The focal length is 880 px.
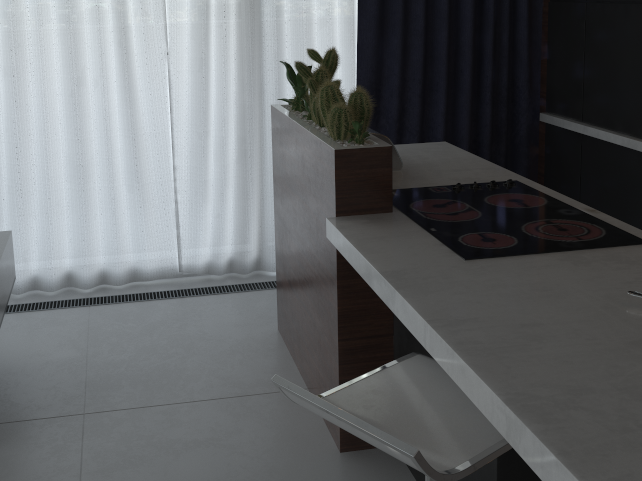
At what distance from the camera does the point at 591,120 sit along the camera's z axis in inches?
161

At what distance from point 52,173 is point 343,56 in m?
1.52

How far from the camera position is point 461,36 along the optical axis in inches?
171

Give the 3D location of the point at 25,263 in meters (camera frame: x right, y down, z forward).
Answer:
(-1.42, 0.11, 4.20)

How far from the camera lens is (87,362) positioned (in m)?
3.51

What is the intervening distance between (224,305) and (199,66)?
1126mm

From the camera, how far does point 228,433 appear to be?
2.97 meters

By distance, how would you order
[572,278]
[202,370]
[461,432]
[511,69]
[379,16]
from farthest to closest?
[511,69], [379,16], [202,370], [572,278], [461,432]

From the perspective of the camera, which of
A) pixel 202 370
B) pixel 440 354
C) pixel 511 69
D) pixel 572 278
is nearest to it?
pixel 440 354

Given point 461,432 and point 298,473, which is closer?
point 461,432

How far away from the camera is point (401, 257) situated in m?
2.25

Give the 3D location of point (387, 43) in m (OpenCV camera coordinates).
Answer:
(0.33, -0.97, 4.30)

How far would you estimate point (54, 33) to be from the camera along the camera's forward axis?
3983 millimetres

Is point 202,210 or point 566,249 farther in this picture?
point 202,210

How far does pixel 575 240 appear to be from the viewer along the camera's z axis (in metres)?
2.36

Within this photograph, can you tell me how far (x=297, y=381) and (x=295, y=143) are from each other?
0.89 m

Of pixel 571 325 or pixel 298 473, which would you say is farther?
pixel 298 473

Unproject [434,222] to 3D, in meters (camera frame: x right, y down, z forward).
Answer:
(0.32, -0.05, 2.55)

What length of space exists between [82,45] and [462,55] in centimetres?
185

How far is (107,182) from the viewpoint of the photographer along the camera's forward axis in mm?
4188

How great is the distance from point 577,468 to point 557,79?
3.33 meters

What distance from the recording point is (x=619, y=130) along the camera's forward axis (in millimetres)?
3879

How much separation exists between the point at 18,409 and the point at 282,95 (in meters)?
1.95
